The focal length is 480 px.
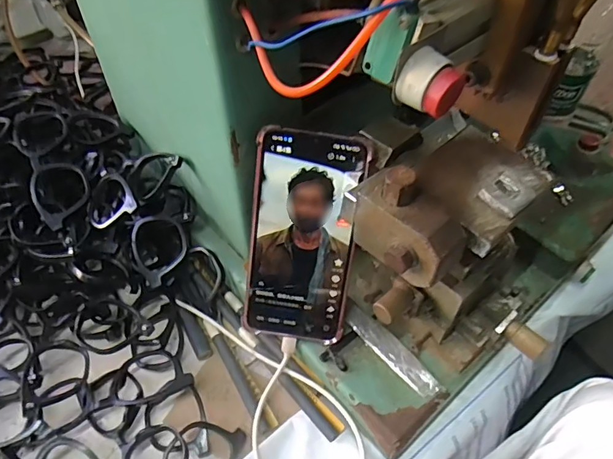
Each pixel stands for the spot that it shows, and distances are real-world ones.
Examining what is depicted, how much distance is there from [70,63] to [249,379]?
52.4 centimetres

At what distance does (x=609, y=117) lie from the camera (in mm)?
643

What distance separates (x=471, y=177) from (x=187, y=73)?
198 millimetres

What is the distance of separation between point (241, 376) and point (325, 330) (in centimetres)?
8.9

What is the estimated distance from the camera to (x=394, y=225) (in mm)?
284

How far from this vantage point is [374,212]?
0.951 ft

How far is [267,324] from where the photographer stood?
0.384 meters

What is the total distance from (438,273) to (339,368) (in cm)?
13.2

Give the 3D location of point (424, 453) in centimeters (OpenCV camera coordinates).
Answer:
(9.2, 17.5, 37.5)

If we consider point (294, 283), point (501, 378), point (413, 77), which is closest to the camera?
point (413, 77)

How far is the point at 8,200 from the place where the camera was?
0.443 metres

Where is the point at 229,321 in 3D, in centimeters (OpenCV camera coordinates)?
(-7.1, 8.4, 43.8)

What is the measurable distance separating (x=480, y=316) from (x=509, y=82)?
194 millimetres

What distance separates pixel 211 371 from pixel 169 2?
29.0 centimetres

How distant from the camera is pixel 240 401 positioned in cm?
39.9

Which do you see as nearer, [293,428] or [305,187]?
[305,187]

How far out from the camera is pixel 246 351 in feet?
1.372

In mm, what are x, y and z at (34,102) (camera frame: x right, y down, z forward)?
(-275, -128, 486)

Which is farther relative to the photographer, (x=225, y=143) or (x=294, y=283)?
(x=294, y=283)

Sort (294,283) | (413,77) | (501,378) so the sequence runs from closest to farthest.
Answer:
1. (413,77)
2. (294,283)
3. (501,378)

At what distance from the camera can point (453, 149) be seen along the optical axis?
13.06 inches

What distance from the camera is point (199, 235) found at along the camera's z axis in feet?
1.530

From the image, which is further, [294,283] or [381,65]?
[294,283]
